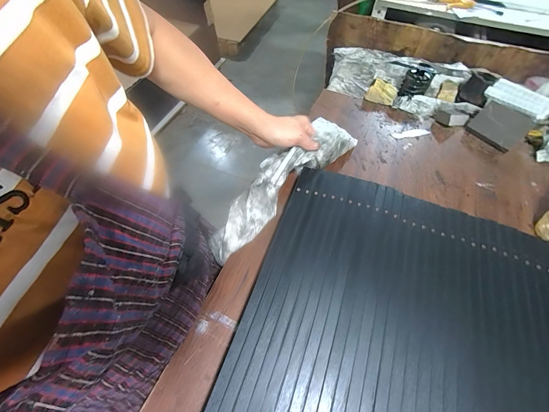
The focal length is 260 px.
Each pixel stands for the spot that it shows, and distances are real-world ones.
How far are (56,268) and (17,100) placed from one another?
0.327ft

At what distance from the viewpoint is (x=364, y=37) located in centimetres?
79.5

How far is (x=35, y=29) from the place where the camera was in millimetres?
145

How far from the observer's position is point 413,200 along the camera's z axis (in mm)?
460

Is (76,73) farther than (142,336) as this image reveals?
No

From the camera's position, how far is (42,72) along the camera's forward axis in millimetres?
149

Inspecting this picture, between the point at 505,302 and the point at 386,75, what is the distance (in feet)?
2.095

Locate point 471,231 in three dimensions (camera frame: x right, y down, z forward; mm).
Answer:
(321, 41, 426)

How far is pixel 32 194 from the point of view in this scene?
0.154 meters

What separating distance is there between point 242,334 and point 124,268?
0.708 feet

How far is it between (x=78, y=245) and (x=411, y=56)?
2.993 feet

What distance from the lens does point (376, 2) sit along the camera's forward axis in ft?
3.407

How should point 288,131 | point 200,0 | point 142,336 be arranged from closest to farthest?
point 142,336, point 288,131, point 200,0

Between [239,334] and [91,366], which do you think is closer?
[91,366]

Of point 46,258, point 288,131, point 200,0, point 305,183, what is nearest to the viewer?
point 46,258

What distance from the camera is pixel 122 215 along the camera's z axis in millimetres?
193

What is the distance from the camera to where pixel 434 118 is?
2.089 ft

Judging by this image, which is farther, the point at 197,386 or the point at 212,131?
the point at 212,131

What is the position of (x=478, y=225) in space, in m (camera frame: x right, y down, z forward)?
(0.335, 0.032, 0.430)

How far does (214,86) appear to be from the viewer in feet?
1.287

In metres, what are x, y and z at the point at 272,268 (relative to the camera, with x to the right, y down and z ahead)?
(-0.004, 0.099, 0.419)

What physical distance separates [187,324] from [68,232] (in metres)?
0.237

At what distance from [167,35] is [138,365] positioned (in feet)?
1.335
